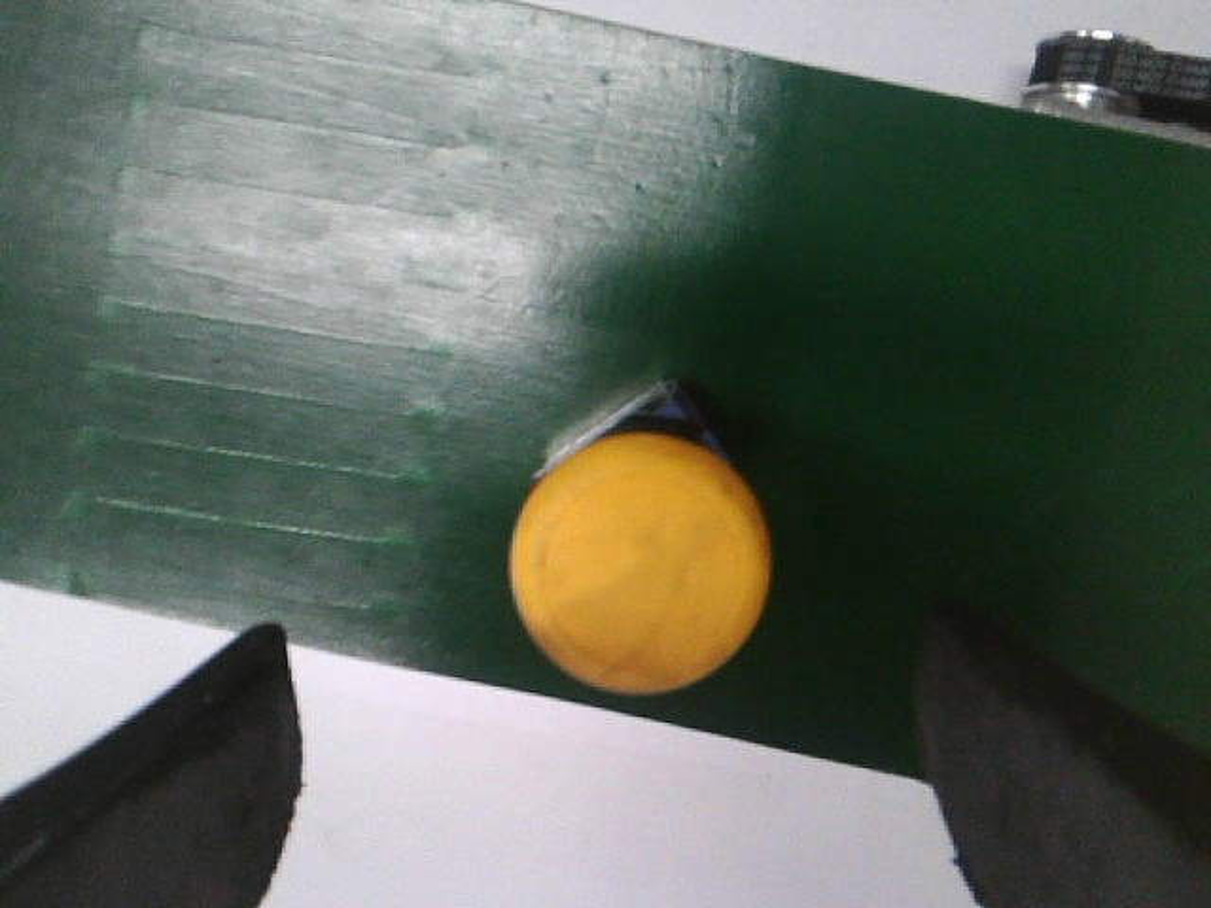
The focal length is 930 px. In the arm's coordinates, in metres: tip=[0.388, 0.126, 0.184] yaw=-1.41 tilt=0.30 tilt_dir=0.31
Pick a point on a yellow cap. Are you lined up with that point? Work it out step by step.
Yellow cap: pixel (642, 560)
Where the gripper would land: (627, 651)
Error right in the image: about 0.002 m
Error up in the image: about 0.013 m
Image right, in the arm's axes = (cos(yaw), sin(yaw)) = (cos(-1.41), sin(-1.41)) = (0.160, -0.987)
Image up, in the arm's axes = (-sin(yaw), cos(yaw)) = (0.987, 0.160)
Move = error right * image right + error up * image up = 0.002 * (0.160, -0.987) + 0.013 * (0.987, 0.160) = (0.013, 0.000) m
Target = tip + move = (0.388, 0.126) + (0.013, 0.000) = (0.401, 0.126) m
Length of the move = sqrt(0.013^2 + 0.000^2) = 0.013 m
Lined up (within 0.02 m)? 0.013 < 0.02, so yes
